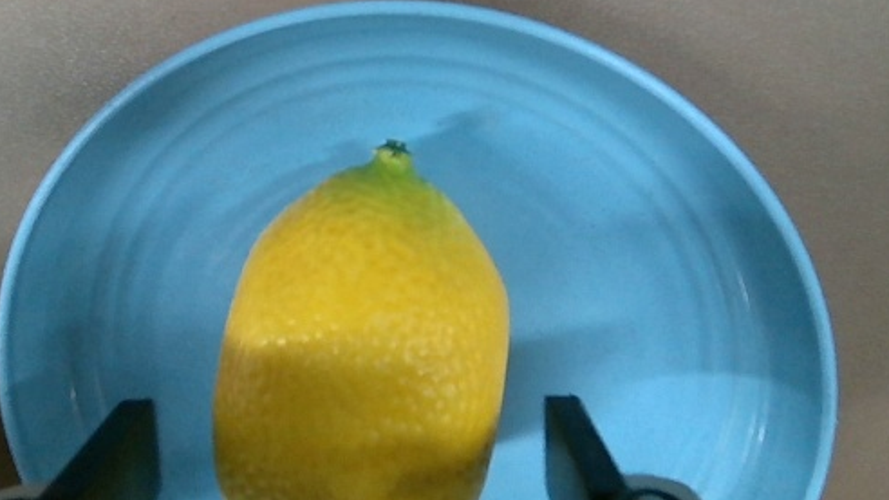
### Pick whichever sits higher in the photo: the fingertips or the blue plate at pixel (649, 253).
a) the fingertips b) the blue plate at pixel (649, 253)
b)

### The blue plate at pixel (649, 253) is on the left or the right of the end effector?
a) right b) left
a)

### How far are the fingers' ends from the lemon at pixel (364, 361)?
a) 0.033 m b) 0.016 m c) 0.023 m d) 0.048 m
d)

